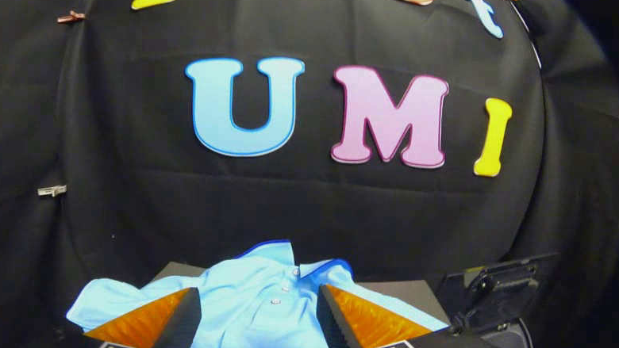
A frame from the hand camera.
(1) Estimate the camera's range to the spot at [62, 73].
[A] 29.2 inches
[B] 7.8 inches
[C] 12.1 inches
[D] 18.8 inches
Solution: [D] 18.8 inches
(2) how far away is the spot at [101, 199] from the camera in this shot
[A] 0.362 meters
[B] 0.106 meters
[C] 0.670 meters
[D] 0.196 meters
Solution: [C] 0.670 meters
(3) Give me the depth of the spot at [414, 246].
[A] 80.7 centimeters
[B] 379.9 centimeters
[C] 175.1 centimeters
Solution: [A] 80.7 centimeters
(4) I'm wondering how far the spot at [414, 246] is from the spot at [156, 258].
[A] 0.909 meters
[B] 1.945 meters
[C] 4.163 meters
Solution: [A] 0.909 meters
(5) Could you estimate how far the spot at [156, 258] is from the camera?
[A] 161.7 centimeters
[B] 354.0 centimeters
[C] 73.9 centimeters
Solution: [C] 73.9 centimeters
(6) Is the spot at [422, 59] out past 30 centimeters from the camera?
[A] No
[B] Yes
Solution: [B] Yes
